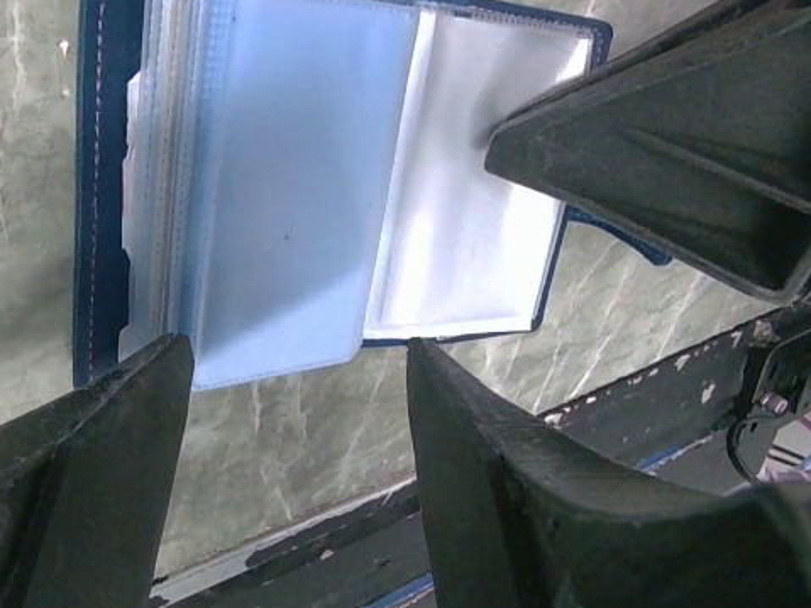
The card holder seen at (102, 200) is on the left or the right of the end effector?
left
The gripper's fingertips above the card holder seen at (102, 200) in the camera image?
no
